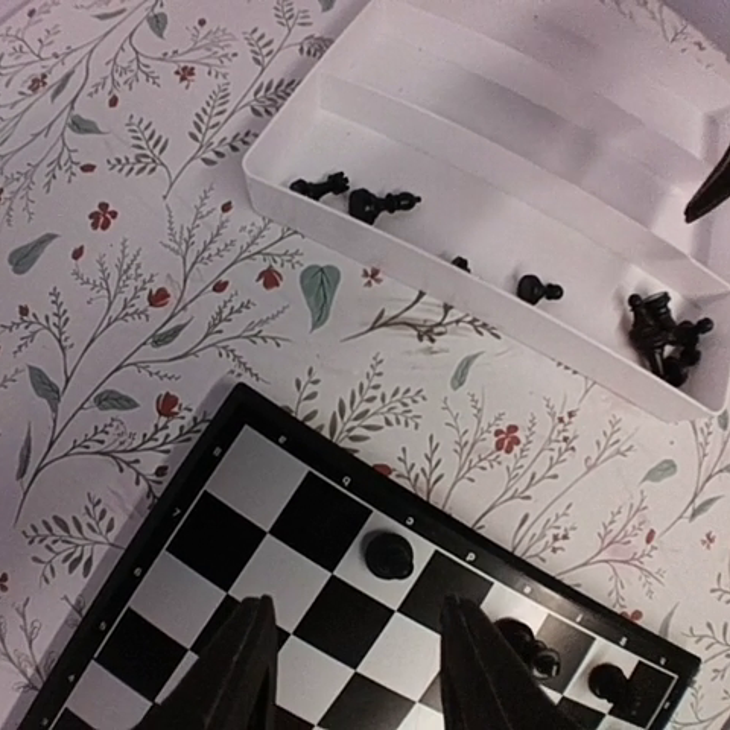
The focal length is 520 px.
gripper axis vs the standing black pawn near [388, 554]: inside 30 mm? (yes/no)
no
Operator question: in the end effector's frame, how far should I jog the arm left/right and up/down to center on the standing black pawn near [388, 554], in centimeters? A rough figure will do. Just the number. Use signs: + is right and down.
(1, 7)
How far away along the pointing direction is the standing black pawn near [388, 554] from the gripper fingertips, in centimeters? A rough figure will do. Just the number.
9
